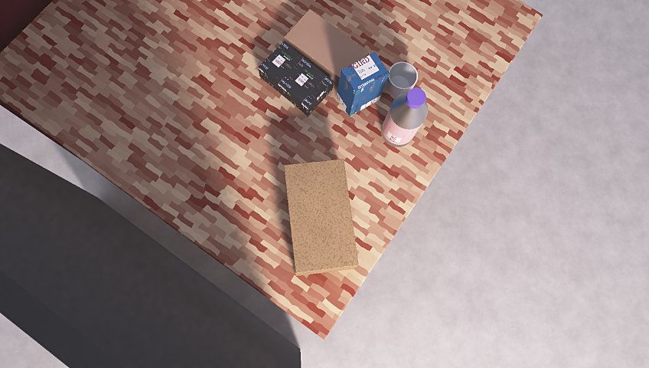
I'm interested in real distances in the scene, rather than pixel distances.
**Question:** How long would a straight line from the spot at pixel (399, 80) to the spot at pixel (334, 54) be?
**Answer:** Around 13.9 centimeters.

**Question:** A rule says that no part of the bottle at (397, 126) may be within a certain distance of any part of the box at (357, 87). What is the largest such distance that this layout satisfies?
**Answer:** Around 4.0 centimeters.

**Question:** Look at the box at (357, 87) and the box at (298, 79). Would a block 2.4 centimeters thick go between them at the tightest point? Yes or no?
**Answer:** No.

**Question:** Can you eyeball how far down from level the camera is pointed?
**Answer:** Around 76 degrees.

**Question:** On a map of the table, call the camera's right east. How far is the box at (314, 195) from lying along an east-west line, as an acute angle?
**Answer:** Around 83 degrees.

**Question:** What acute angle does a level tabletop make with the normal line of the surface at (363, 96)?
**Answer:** Around 0 degrees.

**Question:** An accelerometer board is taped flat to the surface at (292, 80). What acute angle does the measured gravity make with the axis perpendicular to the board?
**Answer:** Around 0 degrees.

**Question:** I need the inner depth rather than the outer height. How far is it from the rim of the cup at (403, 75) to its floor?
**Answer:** Around 4.3 centimeters.

